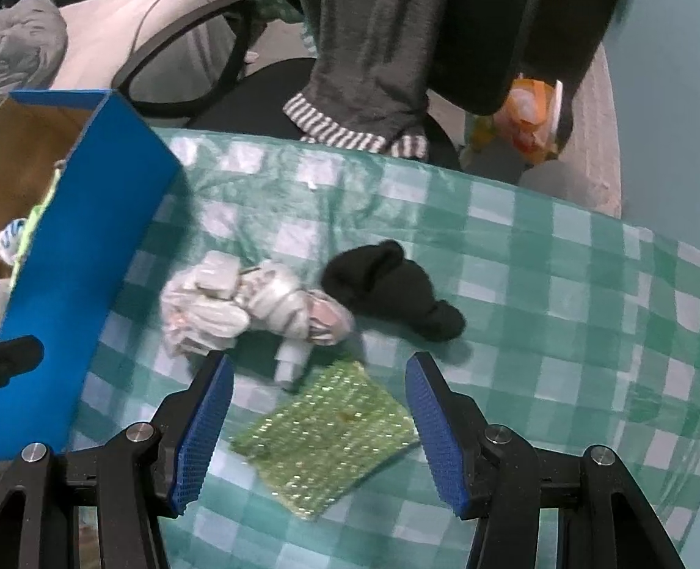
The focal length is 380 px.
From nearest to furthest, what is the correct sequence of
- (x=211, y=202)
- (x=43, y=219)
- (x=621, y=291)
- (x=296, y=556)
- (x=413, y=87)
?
(x=43, y=219), (x=296, y=556), (x=621, y=291), (x=211, y=202), (x=413, y=87)

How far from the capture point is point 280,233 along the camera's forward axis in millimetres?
286

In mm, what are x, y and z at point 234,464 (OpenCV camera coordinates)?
(-82, 133, 244)

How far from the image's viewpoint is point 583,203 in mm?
568

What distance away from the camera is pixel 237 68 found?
62.3cm

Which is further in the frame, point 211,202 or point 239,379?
point 211,202

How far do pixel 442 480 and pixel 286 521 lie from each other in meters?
0.204

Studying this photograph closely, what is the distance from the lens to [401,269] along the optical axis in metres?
0.235

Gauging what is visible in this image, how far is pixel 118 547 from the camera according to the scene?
1.72 inches

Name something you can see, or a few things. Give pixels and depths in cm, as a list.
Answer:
- green-and-white checked cloth (548, 262): 25.8 cm
- black sock (395, 293): 23.2 cm
- green bubble-wrap sheet (328, 439): 22.9 cm

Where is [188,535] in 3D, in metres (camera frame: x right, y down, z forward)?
(-0.122, 0.202, 0.230)

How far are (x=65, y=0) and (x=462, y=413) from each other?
7.328ft

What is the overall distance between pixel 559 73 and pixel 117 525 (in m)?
1.177

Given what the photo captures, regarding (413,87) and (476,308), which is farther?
(413,87)

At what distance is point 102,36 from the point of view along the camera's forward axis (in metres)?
0.793

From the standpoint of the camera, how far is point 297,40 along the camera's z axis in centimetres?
128.5

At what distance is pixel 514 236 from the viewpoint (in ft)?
0.873

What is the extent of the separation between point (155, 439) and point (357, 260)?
177 mm
